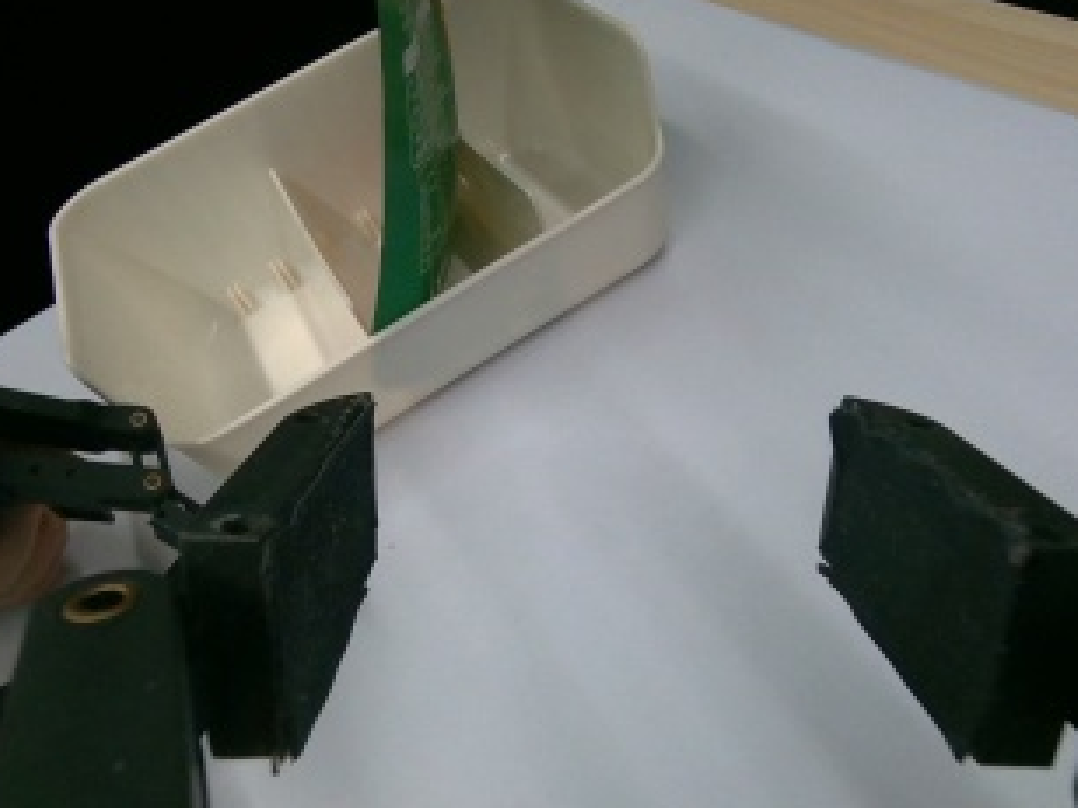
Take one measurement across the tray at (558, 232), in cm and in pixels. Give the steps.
Physical size ≈ 23.7 cm
Edges: (90, 383), (650, 81)
Size in pixels = √((650 − 90)² + (383 − 81)²) = 636 px
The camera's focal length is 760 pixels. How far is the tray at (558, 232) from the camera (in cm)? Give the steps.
Distance = focal length × physical size ÷ size in pixels = 760 × 23.7 ÷ 636 = 28.3 cm
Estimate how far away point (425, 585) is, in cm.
26.9
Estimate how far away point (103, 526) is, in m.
0.339
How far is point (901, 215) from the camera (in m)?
0.313
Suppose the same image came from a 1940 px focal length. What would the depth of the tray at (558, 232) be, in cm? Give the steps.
Distance = focal length × physical size ÷ size in pixels = 1940 × 23.7 ÷ 636 = 72.3 cm
